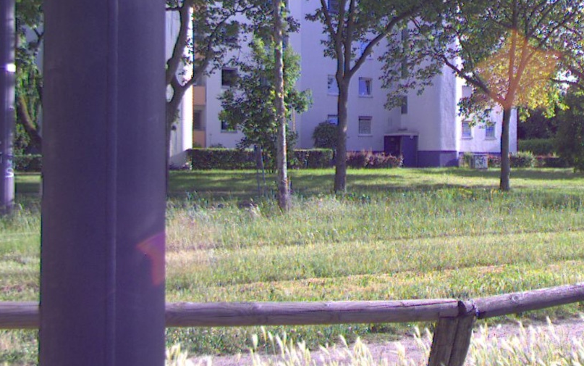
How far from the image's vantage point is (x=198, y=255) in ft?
27.9

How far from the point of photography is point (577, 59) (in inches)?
1484

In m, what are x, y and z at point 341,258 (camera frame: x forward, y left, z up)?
(8.85, -0.63, -0.89)

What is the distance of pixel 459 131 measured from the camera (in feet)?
188

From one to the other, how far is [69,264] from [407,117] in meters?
46.2

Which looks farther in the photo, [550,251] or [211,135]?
[211,135]

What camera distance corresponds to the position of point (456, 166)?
42821 millimetres

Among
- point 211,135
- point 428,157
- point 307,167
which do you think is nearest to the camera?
point 307,167

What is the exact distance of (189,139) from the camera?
148 feet

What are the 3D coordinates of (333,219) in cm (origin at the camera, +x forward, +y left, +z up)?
(1253, -75, -61)

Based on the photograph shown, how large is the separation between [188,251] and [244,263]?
5.10 ft

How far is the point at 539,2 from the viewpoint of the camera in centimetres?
2883

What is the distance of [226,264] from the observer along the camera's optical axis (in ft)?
27.8

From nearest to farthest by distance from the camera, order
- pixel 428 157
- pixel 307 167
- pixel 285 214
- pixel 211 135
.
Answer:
1. pixel 285 214
2. pixel 307 167
3. pixel 211 135
4. pixel 428 157

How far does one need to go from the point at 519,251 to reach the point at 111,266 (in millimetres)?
5122

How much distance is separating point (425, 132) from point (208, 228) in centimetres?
4087

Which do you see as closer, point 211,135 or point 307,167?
point 307,167

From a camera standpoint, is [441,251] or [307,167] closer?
[441,251]

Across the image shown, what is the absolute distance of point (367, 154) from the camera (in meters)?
46.7

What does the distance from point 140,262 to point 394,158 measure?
4075 cm

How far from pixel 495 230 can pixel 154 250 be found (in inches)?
229

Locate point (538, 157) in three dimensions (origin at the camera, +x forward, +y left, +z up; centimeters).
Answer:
(5568, -2003, 194)

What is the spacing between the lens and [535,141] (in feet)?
216
